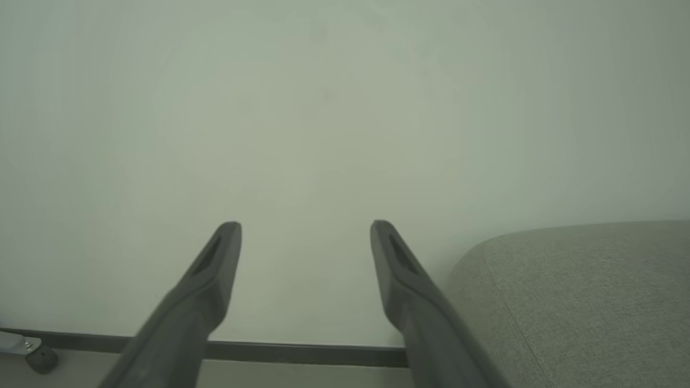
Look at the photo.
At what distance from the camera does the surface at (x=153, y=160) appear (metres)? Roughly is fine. That's 0.47 m.
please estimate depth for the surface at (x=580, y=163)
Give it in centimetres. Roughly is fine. Approximately 44 cm.
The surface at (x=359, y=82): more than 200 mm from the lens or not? yes
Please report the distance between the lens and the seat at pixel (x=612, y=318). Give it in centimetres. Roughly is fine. Roughly 26 cm from the viewpoint.
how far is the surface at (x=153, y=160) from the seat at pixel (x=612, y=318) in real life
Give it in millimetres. They're about 567 mm apart.
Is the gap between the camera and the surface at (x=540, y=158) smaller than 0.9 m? yes
